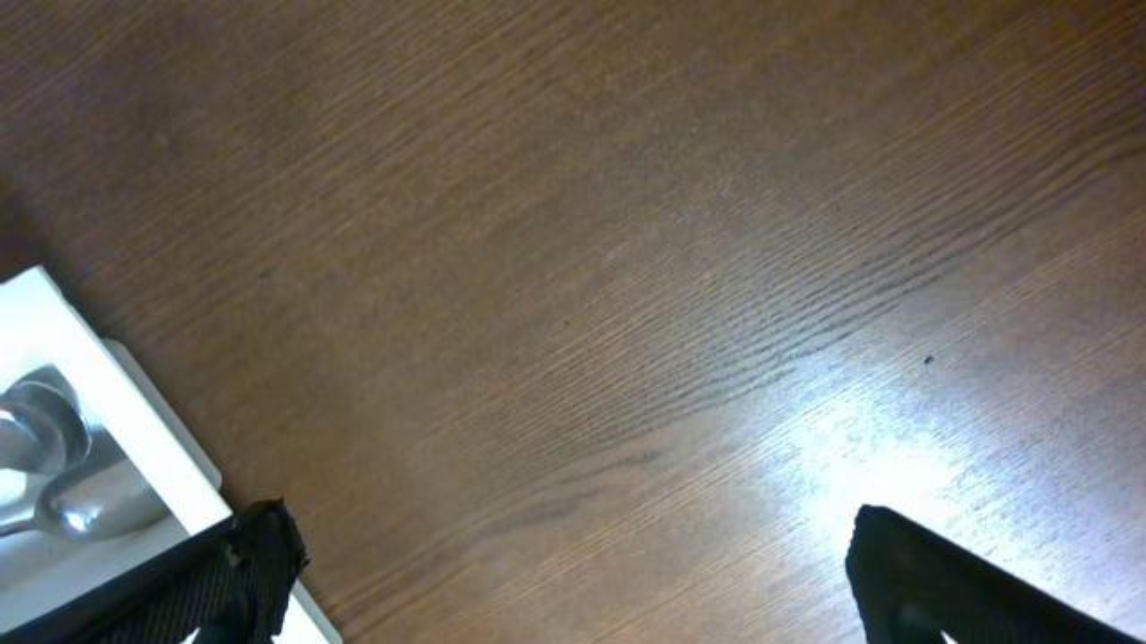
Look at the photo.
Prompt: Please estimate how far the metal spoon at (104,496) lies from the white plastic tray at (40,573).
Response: 5.6 cm

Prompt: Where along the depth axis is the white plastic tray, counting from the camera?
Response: 26.1 cm

